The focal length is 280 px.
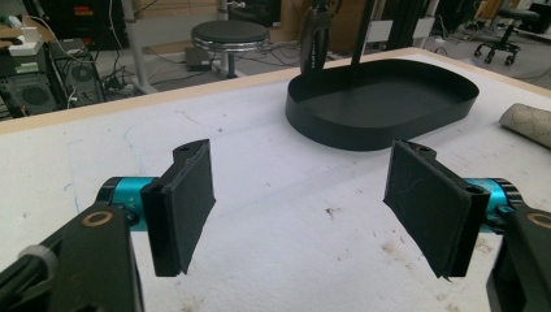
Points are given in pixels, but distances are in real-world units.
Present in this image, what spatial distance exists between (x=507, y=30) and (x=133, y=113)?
400.5 centimetres

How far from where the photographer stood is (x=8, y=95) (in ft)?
3.58

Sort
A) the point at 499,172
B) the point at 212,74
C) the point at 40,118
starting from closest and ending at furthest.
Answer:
the point at 499,172, the point at 40,118, the point at 212,74

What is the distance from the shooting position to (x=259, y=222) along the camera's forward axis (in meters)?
0.22

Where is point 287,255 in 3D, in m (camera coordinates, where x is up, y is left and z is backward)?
(-0.070, -0.009, -0.198)

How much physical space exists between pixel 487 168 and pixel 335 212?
0.619 feet

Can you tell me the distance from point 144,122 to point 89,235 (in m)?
0.29

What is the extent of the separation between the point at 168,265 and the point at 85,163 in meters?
0.24

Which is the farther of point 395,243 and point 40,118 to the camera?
point 40,118

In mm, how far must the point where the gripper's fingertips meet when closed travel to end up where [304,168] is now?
164

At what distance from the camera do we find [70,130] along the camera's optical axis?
0.30m

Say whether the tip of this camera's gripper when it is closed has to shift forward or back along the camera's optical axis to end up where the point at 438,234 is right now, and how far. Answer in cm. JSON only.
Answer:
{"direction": "back", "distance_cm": 3.2}

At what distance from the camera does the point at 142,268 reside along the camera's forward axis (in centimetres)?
18.3

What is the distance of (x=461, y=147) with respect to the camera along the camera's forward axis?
324 mm

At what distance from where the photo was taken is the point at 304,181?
261mm

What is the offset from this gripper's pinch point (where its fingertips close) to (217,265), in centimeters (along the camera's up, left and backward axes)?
(-6.6, 4.8, -7.4)

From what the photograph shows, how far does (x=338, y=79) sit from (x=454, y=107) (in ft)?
0.52

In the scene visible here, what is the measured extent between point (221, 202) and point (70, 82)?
1.49 meters

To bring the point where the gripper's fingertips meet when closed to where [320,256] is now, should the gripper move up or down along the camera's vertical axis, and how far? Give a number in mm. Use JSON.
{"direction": "down", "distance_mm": 64}

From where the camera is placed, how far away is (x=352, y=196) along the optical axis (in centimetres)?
24.8

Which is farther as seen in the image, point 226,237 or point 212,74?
point 212,74

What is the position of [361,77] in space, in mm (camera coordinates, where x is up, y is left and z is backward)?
(127, -139, -453)

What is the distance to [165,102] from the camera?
14.40 inches

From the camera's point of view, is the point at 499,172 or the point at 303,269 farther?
the point at 499,172

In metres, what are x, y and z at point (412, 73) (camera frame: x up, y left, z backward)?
(0.140, -0.232, -0.475)

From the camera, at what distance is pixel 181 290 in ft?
0.57

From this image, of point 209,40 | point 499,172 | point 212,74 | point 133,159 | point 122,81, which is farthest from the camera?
point 212,74
